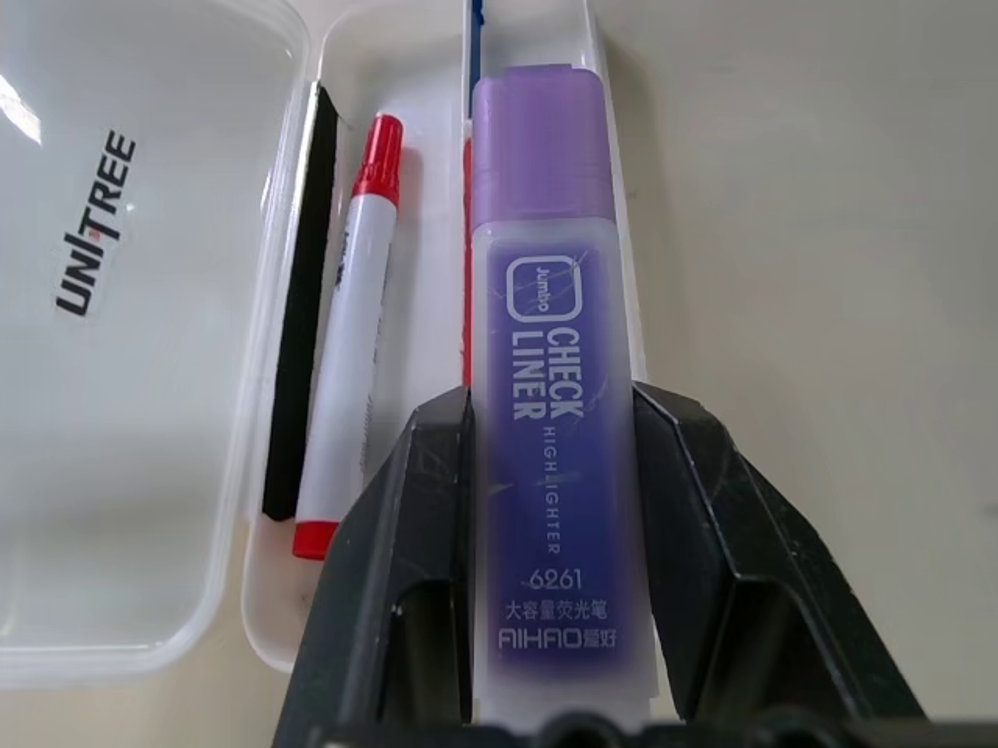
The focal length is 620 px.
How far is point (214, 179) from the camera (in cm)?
16.9
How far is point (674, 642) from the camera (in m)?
0.07
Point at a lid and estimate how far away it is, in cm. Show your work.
Location: (538, 116)
Endpoints: (475, 148), (608, 141)
Size in pixels = sqrt((608 - 475)**2 + (148 - 141)**2) = 133 px
True size ~ 2.3 cm
Depth = focal length * true size / size in pixels = 620 * 2.3 / 133 = 10.7 cm
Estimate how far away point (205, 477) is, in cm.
14.1
